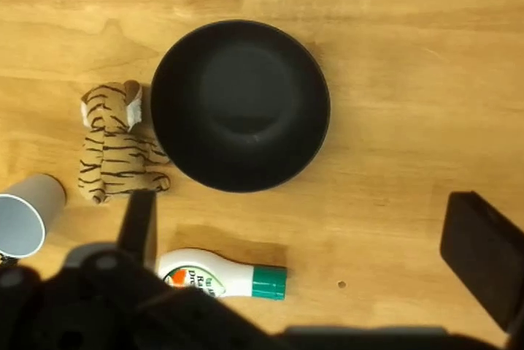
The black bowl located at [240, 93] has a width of 6.8 in.
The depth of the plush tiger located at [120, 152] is 21.2 in.
